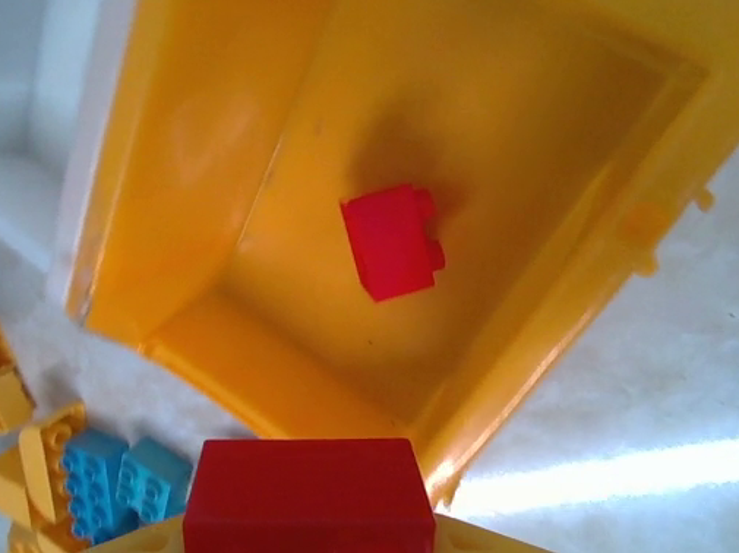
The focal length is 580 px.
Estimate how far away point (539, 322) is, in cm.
12.1
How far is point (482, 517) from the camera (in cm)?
22.9
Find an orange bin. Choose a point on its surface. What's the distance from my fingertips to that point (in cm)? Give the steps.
Where the fingertips would meet: at (307, 542), depth ≈ 9.3 cm
Orange bin: at (561, 103), depth ≈ 16.6 cm
Ahead = object depth − fingertip depth = 16.6 − 9.3 = 7.3 cm
Right of the fingertips ≈ 7.4 cm
Down from the fingertips ≈ -10.0 cm
Total distance = √(ahead² + right² + down²) = √(7.3² + 7.4² + (-10.0)²) = 14.4 cm
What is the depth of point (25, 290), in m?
0.315
